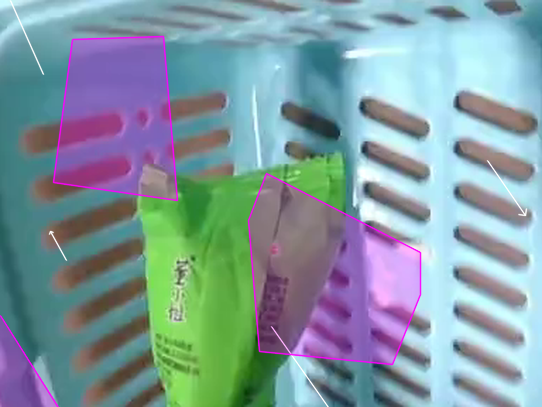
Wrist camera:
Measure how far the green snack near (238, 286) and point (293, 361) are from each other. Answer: approximately 0.254 m
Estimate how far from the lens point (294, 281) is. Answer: approximately 0.126 m
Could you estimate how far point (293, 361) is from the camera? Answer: approximately 0.361 m
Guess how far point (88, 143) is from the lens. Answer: approximately 0.228 m
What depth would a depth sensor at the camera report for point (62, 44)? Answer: approximately 0.187 m
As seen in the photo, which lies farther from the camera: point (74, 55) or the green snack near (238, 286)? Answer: point (74, 55)
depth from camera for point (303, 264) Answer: approximately 0.127 m
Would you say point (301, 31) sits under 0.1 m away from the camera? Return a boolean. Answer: false
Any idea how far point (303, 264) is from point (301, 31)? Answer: approximately 0.150 m
